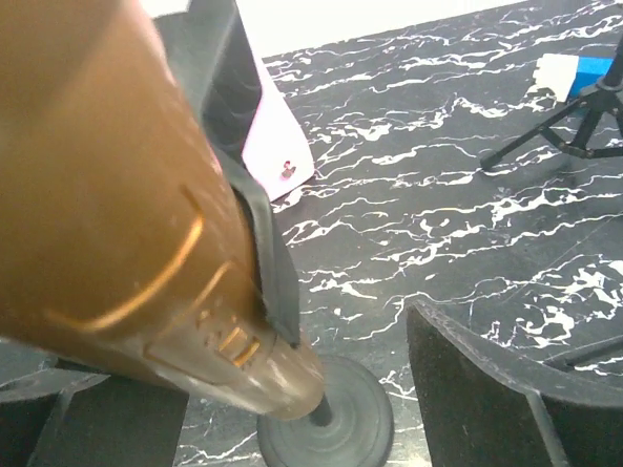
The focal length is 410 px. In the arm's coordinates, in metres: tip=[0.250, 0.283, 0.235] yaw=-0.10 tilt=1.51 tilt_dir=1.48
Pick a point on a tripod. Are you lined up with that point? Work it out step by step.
Tripod: at (602, 99)
Where the gripper would land if lowered vertically: (341, 446)
Error right in the picture ≈ 0.260 m
Error up in the picture ≈ 0.271 m
Picture right, in the arm's axes = (cos(yaw), sin(yaw)) = (cos(-0.10), sin(-0.10)) = (0.995, -0.100)
Picture up, in the arm's axes = (-sin(yaw), cos(yaw)) = (0.100, 0.995)
Move = error right × picture right + error up × picture up = 0.260 × (0.995, -0.100) + 0.271 × (0.100, 0.995) = (0.286, 0.244) m
New position = tip + move = (0.250, 0.283) + (0.286, 0.244) = (0.536, 0.527) m
Length of the move = √(0.286² + 0.244²) = 0.376 m
Lined up (within 0.02 m)? 0.376 ≥ 0.02, so no
